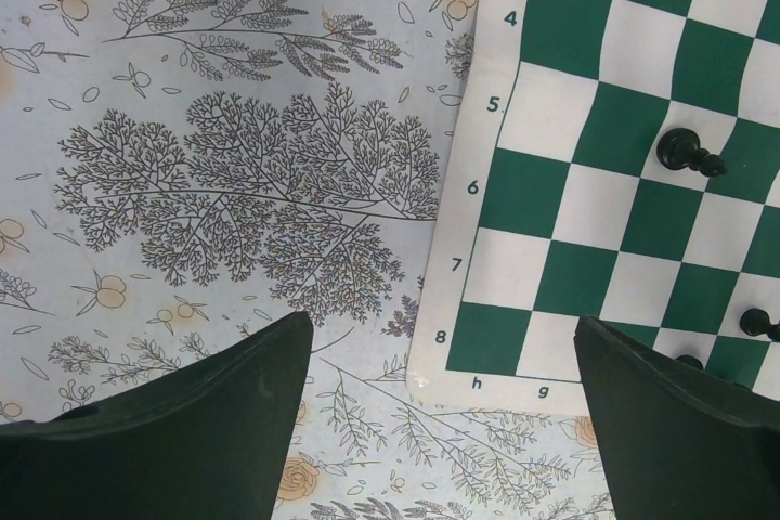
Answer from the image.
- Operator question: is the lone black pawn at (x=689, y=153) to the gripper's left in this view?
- No.
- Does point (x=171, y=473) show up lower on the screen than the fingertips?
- Yes.
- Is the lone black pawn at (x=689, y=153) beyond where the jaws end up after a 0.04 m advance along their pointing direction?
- Yes.
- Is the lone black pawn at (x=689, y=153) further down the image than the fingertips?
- No.
